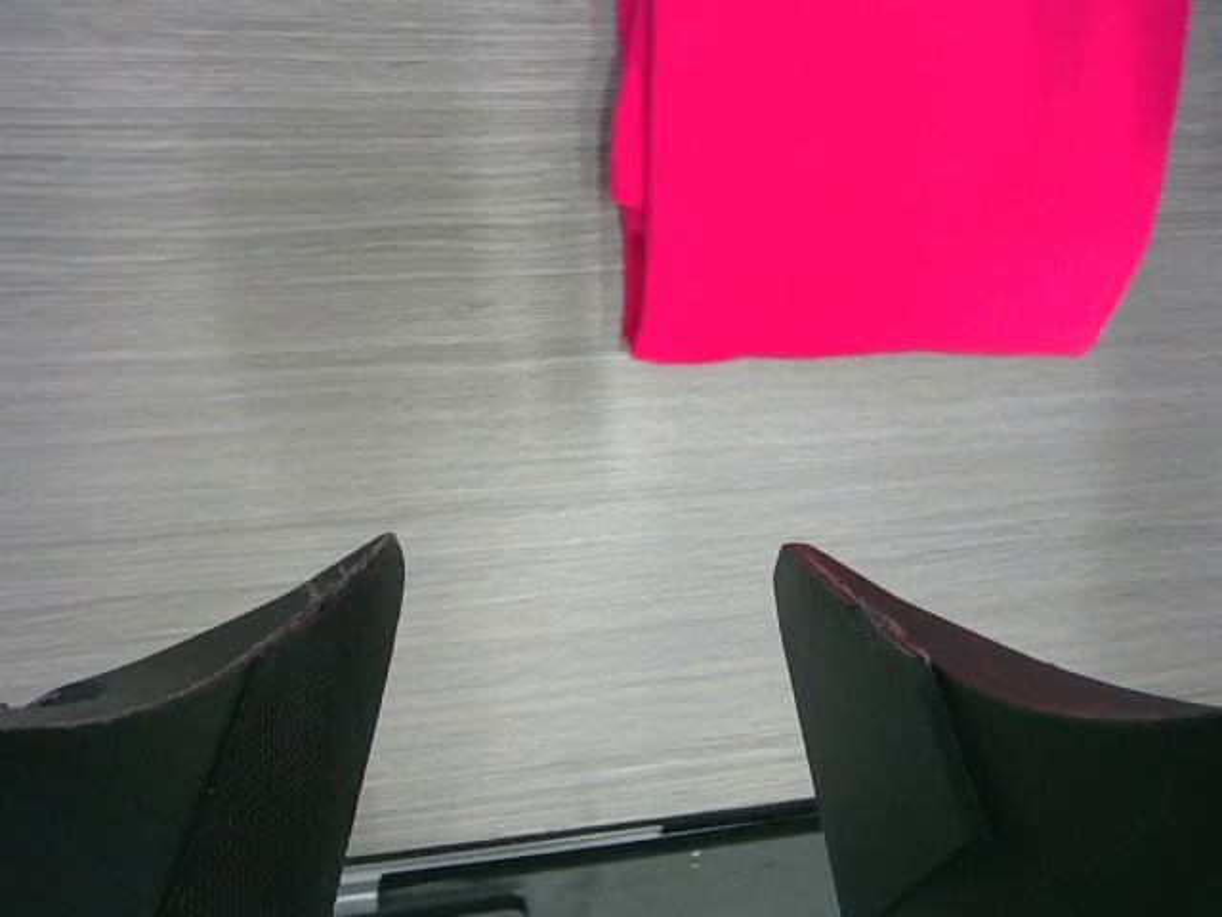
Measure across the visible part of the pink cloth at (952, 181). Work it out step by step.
Physical span ≈ 22.6 cm
Endpoints: (613, 181), (1161, 181)
Apparent span = 1161 - 613 = 548 px
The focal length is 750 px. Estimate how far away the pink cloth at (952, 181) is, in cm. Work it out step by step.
Distance from the camera = focal length · physical span / apparent span = 750 · 22.6 / 548 = 30.9 cm
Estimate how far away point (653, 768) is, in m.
0.357
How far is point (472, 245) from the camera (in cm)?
29.4
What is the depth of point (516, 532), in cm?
32.1
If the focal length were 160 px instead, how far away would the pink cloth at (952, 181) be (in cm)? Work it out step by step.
Distance from the camera = focal length · physical span / apparent span = 160 · 22.6 / 548 = 6.6 cm
